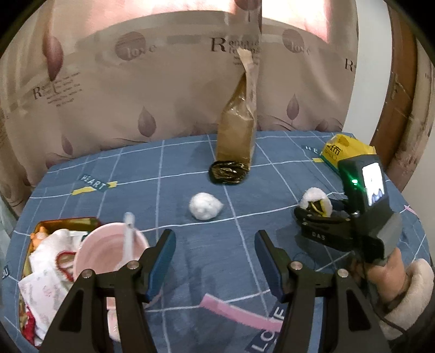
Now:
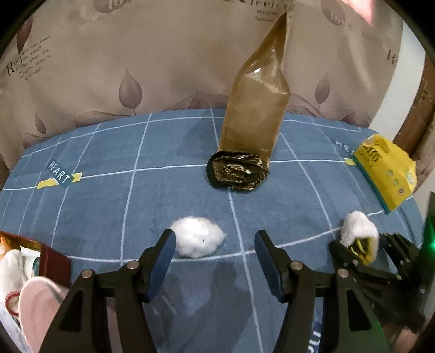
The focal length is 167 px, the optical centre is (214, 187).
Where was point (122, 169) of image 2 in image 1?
[150, 177]
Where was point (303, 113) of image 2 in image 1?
[279, 129]
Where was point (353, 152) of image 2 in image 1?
[321, 153]
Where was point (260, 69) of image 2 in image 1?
[234, 107]
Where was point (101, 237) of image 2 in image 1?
[140, 218]
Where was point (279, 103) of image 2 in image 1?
[249, 126]
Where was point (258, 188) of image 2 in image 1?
[243, 181]
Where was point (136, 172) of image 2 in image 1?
[160, 178]
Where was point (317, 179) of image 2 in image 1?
[286, 174]
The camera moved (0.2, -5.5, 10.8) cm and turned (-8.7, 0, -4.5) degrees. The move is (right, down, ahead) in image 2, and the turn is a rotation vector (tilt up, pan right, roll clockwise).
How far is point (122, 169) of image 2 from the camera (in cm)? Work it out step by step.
In image 1: (150, 177)
Lens distortion: too large to triangulate
Depth by eye ≈ 21.4 cm
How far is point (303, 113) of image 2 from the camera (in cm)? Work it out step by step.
In image 1: (279, 129)
Lens distortion: too large to triangulate
Depth by eye ≈ 36.5 cm
